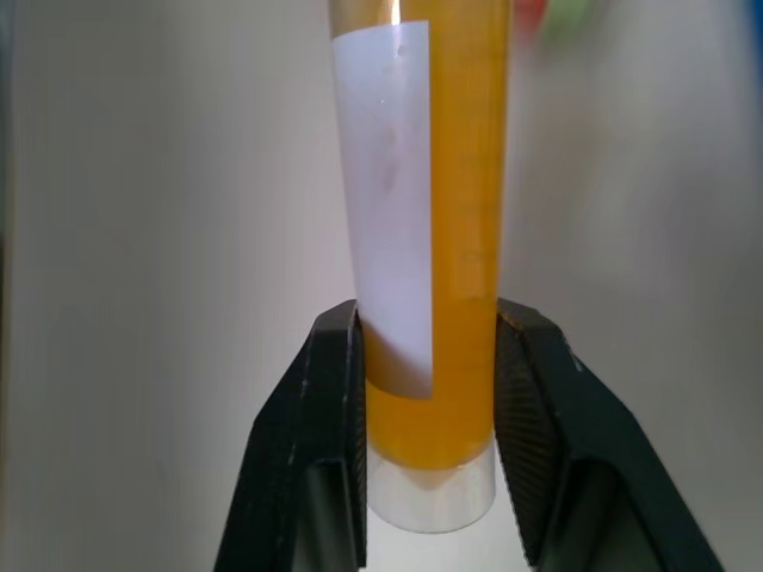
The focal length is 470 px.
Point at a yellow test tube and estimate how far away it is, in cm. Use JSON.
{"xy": [420, 64], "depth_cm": 6.6}
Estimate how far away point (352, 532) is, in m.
0.064
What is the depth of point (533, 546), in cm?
6.7
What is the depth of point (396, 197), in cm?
7.1
